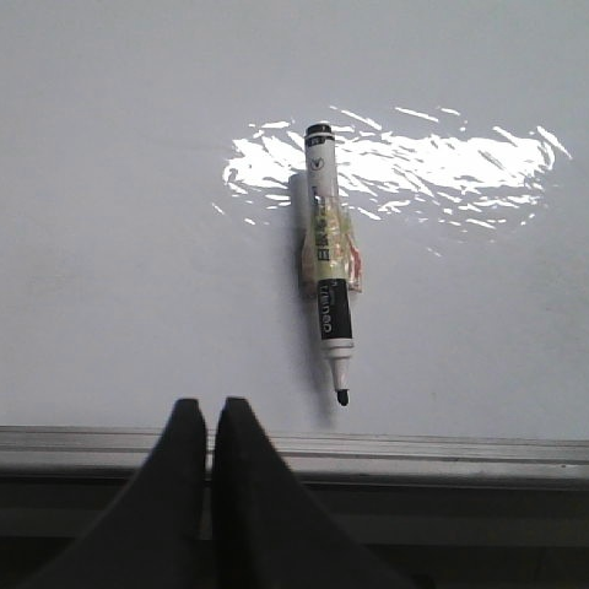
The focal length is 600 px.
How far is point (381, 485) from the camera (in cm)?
28.5
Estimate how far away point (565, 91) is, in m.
0.353
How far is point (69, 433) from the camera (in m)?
0.275
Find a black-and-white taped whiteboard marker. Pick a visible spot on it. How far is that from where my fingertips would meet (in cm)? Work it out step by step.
Where the fingertips would meet: at (210, 442), depth: about 11.6 cm
Black-and-white taped whiteboard marker: at (319, 140), depth: about 30.1 cm
Forward = object depth - fingertip depth = 30.1 - 11.6 = 18.5 cm
Right of the fingertips: about 5.3 cm
Down from the fingertips: about -9.7 cm
Total distance = sqrt(forward^2 + right^2 + down^2) = sqrt(18.5^2 + 5.3^2 + (-9.7)^2) = 21.6 cm
